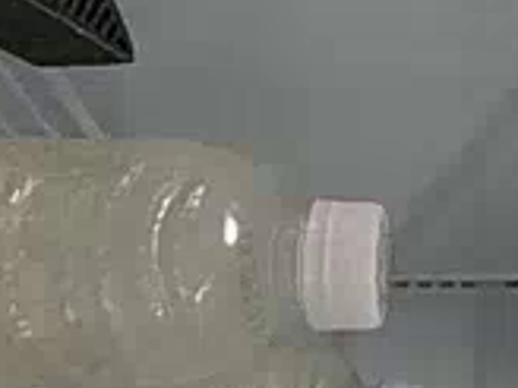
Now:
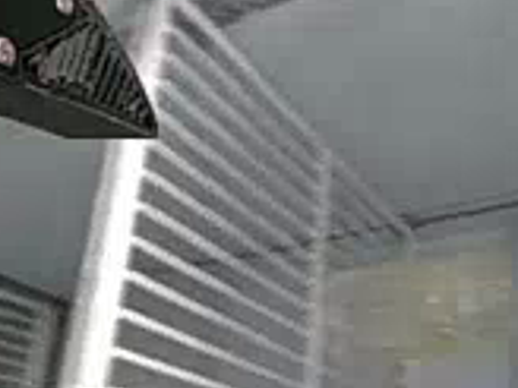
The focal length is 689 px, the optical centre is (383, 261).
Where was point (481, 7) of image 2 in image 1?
out of view
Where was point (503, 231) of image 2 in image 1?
hidden
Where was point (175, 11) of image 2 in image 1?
out of view
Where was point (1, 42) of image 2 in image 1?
moved
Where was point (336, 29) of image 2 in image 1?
out of view
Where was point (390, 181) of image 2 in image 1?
hidden
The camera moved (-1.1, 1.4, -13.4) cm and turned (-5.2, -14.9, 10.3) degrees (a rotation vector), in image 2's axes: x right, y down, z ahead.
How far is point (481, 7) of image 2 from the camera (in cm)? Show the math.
Match in image 1: out of view, so can't triangulate
Depth: about 37.0 cm
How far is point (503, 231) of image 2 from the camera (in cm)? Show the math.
Match in image 1: hidden, so can't triangulate
Depth: about 60.3 cm
